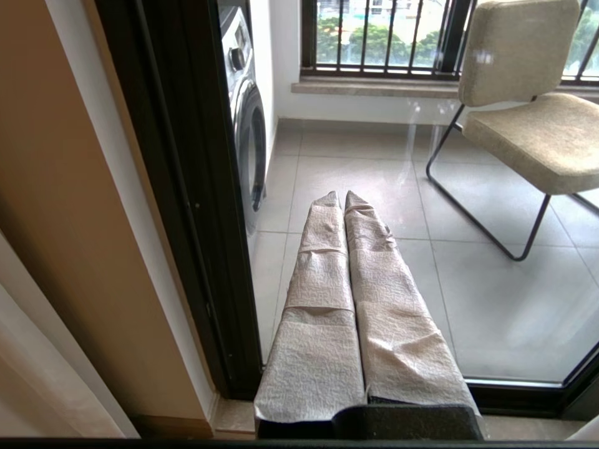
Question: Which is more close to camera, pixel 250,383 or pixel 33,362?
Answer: Pixel 33,362, by the look of it.

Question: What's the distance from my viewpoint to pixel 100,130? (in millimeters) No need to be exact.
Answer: Pixel 100,130 sits about 490 mm away.

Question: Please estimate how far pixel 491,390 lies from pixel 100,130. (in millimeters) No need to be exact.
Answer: I'd say 1100 mm.

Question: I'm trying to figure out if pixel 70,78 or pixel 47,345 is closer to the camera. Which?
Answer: It's pixel 70,78.

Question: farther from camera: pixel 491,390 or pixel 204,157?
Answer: Pixel 491,390 is the more distant one.

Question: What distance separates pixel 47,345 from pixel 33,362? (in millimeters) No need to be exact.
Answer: About 28 mm, straight-line.

